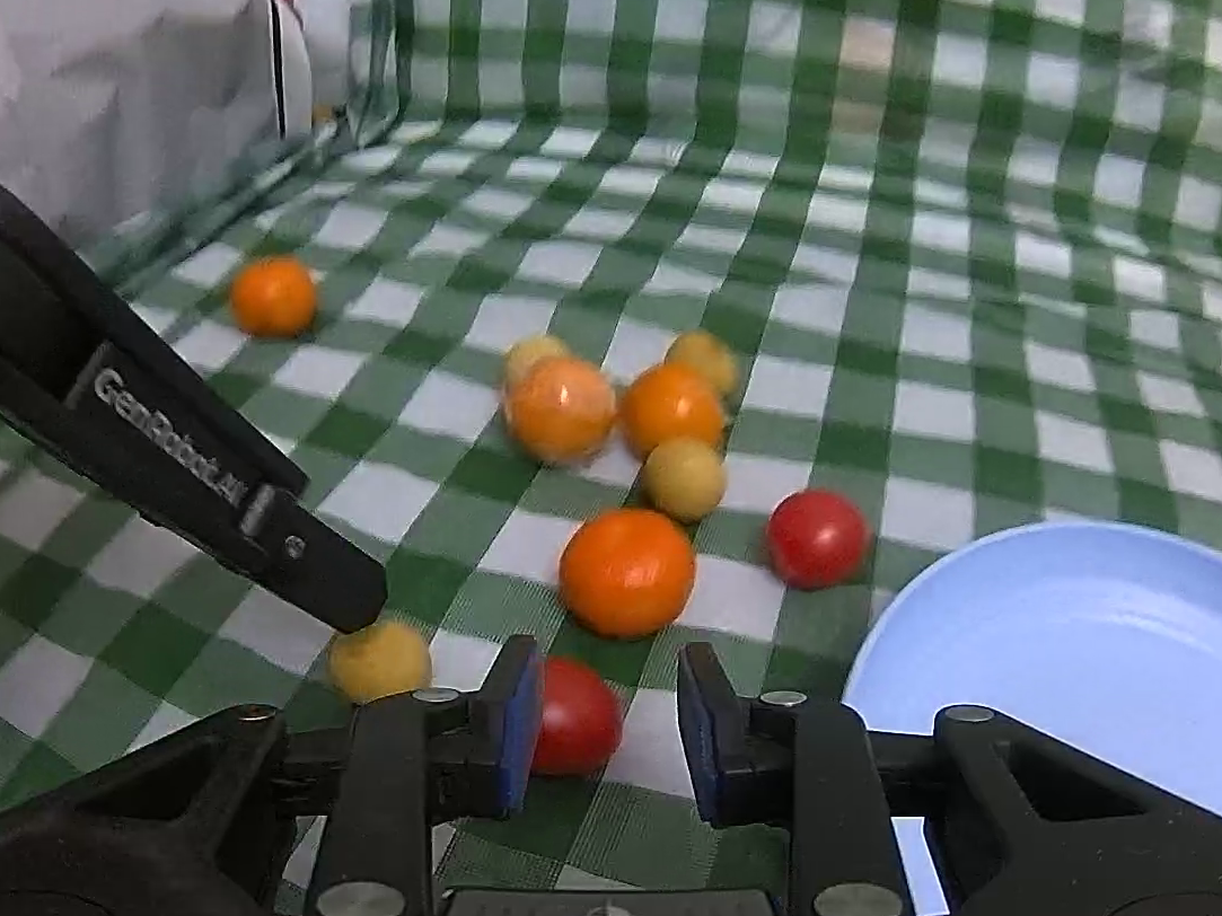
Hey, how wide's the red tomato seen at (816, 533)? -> 3.3 cm
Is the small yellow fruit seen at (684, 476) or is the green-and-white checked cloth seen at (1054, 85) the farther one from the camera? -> the green-and-white checked cloth
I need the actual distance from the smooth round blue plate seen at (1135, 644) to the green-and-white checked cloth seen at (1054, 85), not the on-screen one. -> 39.5 cm
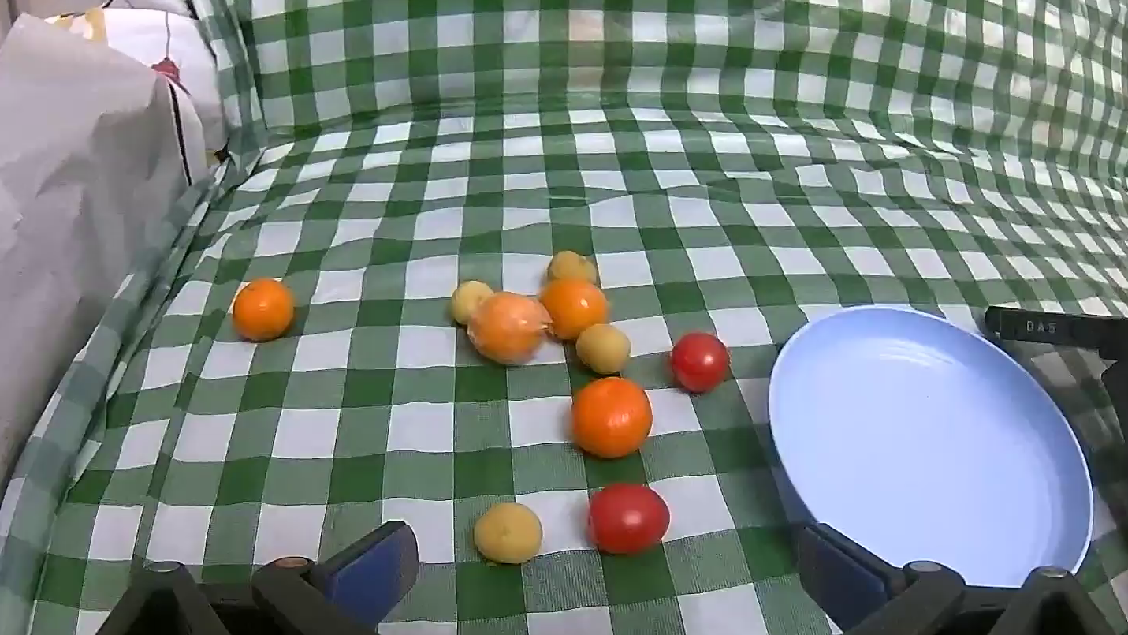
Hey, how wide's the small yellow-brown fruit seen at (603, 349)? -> 2.9 cm
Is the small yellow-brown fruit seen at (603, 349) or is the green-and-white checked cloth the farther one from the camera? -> the green-and-white checked cloth
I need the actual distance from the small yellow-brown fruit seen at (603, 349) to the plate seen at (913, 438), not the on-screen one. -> 18.1 cm
